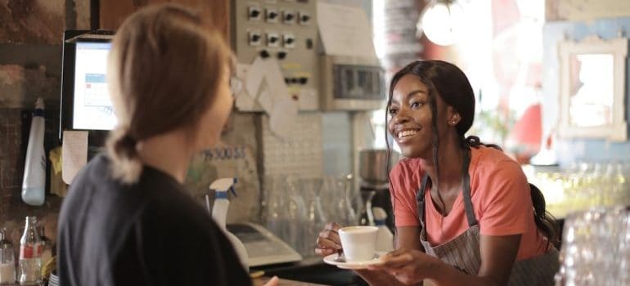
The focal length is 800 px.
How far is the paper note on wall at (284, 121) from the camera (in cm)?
435.2
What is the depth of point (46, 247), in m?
3.326
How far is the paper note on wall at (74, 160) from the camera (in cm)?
312.1
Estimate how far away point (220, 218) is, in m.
3.283
